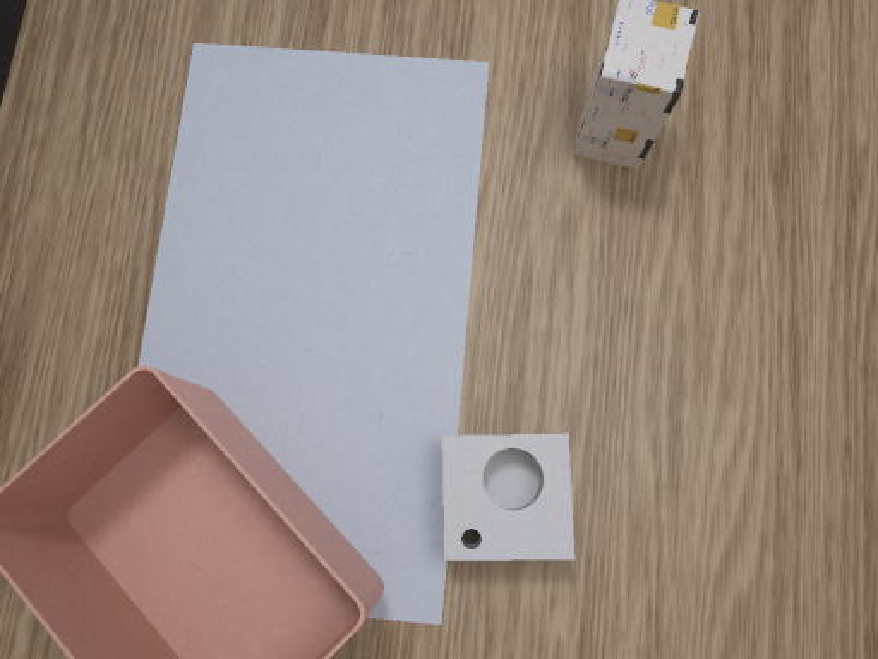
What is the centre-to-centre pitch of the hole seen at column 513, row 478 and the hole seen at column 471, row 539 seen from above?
about 40 millimetres

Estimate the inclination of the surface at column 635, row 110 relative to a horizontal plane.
about 90 degrees

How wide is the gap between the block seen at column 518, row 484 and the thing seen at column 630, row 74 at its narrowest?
about 183 millimetres

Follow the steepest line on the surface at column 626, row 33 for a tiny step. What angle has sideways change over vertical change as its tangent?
about 90 degrees

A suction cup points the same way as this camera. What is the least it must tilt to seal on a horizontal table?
about 12 degrees

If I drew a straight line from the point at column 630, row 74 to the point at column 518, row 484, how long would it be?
about 238 millimetres

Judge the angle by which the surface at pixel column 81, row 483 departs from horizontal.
about 89 degrees

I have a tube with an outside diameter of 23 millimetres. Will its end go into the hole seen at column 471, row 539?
nope

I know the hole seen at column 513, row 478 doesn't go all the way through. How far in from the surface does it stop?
about 23 millimetres

